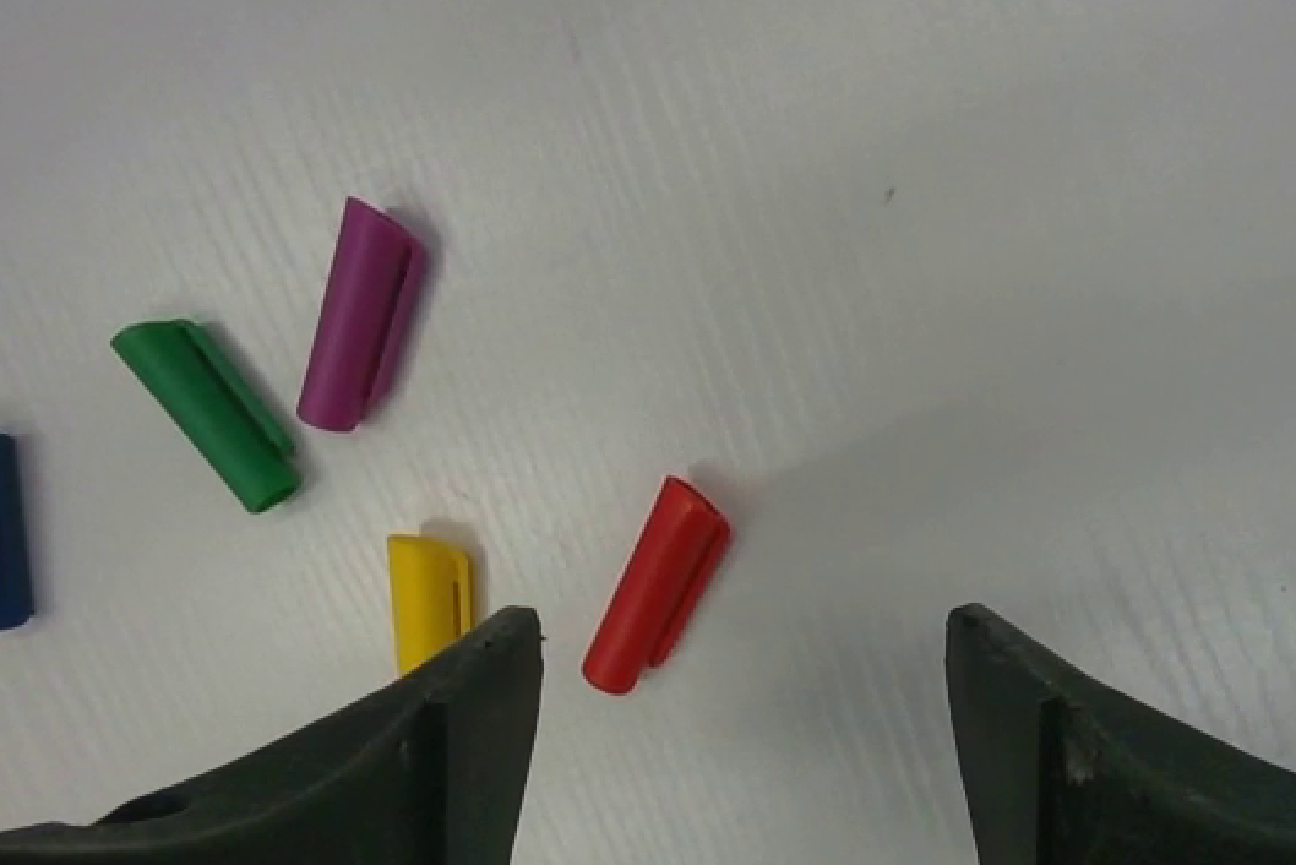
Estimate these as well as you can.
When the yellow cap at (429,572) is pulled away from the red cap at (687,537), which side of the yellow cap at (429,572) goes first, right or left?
left
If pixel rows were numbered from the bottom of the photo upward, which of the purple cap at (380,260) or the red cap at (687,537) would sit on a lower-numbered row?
the red cap
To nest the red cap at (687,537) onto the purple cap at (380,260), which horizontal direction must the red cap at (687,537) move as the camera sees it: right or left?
left
